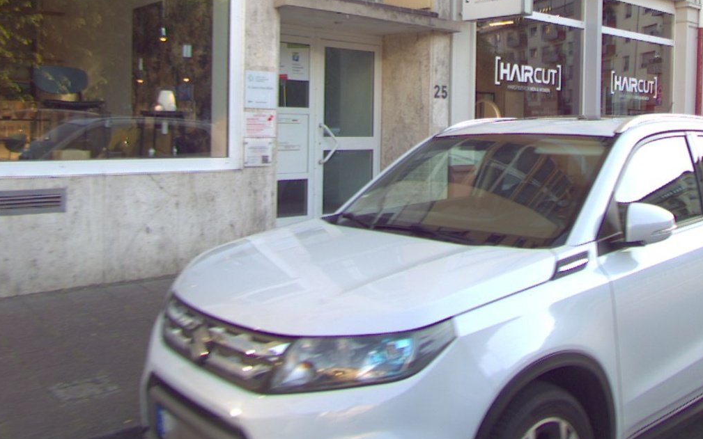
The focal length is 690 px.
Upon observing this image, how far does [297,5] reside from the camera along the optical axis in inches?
267

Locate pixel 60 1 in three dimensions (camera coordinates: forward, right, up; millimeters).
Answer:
(10840, -4650, 3350)

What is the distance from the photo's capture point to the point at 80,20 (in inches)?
402

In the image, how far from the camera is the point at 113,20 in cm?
917

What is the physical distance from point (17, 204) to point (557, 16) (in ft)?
25.1

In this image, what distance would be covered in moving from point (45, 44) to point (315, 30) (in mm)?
6018

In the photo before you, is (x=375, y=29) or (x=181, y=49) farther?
(x=375, y=29)

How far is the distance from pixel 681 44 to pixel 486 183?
9.80 meters

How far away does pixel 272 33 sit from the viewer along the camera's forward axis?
7.39 metres

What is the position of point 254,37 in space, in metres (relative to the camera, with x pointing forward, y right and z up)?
(6.51, -0.93, 1.67)

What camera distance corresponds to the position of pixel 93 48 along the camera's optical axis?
9795 millimetres

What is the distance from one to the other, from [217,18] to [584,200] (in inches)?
156

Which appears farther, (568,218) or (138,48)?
(138,48)

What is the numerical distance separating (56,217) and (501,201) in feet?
11.5

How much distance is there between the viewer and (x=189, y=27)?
7.44 metres

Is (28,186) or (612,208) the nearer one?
(612,208)

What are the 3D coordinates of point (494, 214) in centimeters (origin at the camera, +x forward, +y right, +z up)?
(439, 91, 3)

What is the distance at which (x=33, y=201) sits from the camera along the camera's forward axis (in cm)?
544

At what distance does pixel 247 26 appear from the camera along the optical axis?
6.44 meters

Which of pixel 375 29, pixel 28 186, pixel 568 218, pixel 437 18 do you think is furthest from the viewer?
pixel 375 29

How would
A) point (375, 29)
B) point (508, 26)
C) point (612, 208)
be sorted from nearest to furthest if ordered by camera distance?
point (612, 208) < point (375, 29) < point (508, 26)

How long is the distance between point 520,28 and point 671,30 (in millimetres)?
4592

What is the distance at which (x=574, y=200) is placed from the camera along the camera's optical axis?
498 centimetres
